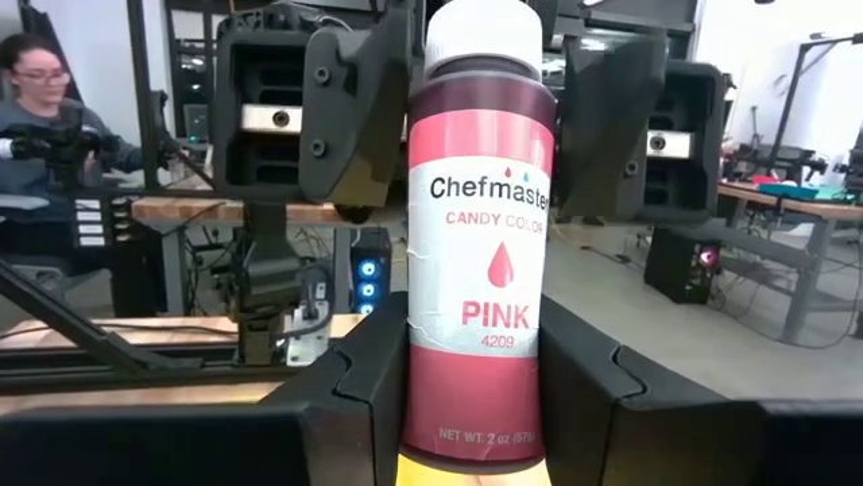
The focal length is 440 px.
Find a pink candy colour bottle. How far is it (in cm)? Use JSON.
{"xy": [488, 230], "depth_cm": 8.1}
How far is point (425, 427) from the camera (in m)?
0.08
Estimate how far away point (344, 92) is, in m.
0.14
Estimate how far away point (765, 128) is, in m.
3.74
